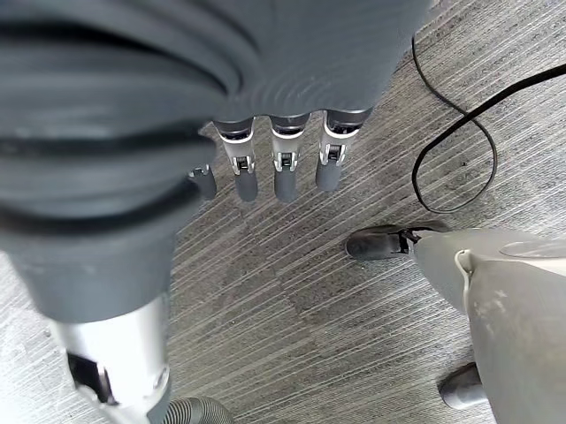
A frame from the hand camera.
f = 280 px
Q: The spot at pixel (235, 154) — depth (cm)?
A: 15.3 cm
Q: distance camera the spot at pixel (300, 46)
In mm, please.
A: 61 mm
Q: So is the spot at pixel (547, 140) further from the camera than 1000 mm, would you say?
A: no
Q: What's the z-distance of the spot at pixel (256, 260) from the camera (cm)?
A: 62.3 cm
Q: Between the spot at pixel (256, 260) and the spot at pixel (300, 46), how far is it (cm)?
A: 57.5 cm
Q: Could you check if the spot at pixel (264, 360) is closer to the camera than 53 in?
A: yes
